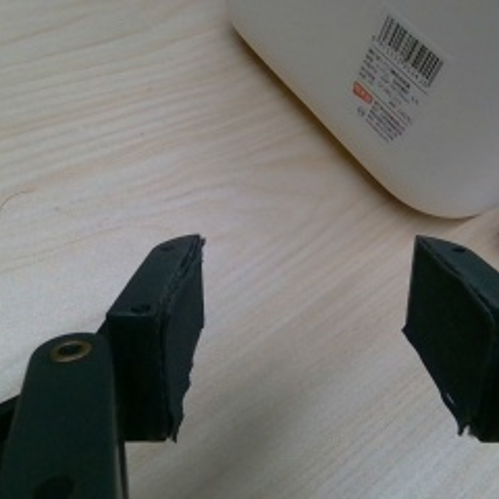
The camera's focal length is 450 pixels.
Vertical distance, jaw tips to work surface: 4 cm.
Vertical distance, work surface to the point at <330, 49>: 4 cm.
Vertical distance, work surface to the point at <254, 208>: 0 cm.
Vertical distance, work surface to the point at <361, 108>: 3 cm.
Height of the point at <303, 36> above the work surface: 4 cm.
